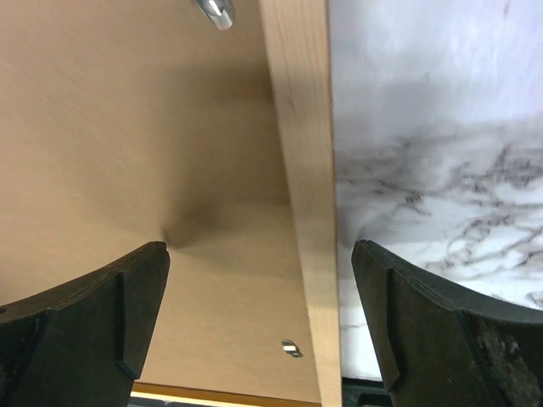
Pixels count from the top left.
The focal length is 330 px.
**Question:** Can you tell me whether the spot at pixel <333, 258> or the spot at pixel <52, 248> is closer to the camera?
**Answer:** The spot at pixel <333, 258>.

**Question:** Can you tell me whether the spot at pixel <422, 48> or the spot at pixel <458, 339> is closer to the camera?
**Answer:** The spot at pixel <458, 339>.

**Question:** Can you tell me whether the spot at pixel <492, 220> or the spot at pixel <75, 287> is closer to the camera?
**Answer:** The spot at pixel <75, 287>.

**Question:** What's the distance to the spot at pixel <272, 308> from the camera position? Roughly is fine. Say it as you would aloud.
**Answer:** Nineteen centimetres.

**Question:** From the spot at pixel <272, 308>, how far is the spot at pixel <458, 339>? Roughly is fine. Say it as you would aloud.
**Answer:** Thirteen centimetres.

